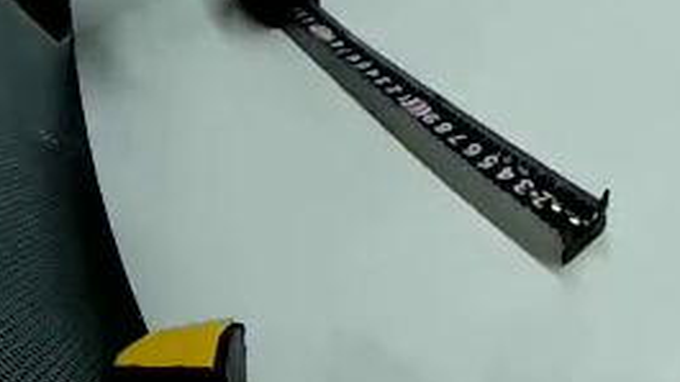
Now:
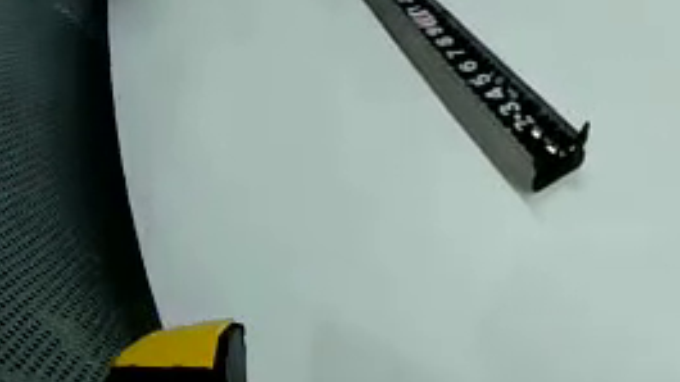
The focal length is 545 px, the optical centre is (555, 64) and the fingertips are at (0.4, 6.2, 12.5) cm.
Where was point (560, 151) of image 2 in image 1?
[583, 221]
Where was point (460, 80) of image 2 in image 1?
[468, 165]
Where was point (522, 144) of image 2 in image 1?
[544, 221]
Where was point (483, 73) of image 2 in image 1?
[490, 154]
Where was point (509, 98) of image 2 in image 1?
[521, 176]
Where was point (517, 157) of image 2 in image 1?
[542, 235]
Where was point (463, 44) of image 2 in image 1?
[463, 128]
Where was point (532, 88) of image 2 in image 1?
[542, 163]
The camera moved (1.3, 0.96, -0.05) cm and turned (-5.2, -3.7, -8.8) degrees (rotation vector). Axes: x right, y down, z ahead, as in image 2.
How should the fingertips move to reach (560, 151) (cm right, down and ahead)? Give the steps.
In image 1: (583, 221)
Lens distortion: small
With the camera's turn undone = (583, 221) rotated by (5.2, 3.7, 8.8) degrees = (597, 174)
Shift in x = 597 − 560 = 37 px
Pixels from centre = 597 − 555 = 42 px
Depth = (focal length × move right − pixels from centre × move ahead) / shift = (545 × 1.3 − 42 × (-0.05)) / 37 = (708.5 − (-2.1)) / 37 = 710.6 / 37 = 19.2 cm
Right of the camera = (x − centre x) × depth / focal length = (560 − 555) × 19.2 / 545 = 0.2 cm
Down from the camera = (y − centre y) × depth / focal length = (151 − 64) × 19.2 / 545 = 3.1 cm
From the fingertips = (right, down, depth) − fingertips = (0.2, 3.1, 19.2) − (0.4, 6.2, 12.5) = (-0.2, -3.1, 6.7) cm
Would the fingertips close on that exact spot? no
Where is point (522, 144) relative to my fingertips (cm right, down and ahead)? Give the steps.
In image 1: (544, 221)
Lens distortion: small
With the camera's turn undone = (544, 221) rotated by (5.2, 3.7, 8.8) degrees = (559, 168)
Shift in x = 559 − 522 = 37 px
Pixels from centre = 559 − 555 = 4 px
Depth = (focal length × move right − pixels from centre × move ahead) / shift = (545 × 1.3 − 4 × (-0.05)) / 37 = (708.5 − (-0.2)) / 37 = 708.7 / 37 = 19.2 cm
Right of the camera = (x − centre x) × depth / focal length = (522 − 555) × 19.2 / 545 = -1.2 cm
Down from the camera = (y − centre y) × depth / focal length = (144 − 64) × 19.2 / 545 = 2.8 cm
From the fingertips = (right, down, depth) − fingertips = (-1.2, 2.8, 19.2) − (0.4, 6.2, 12.5) = (-1.6, -3.4, 6.7) cm
Would the fingertips close on that exact spot? no
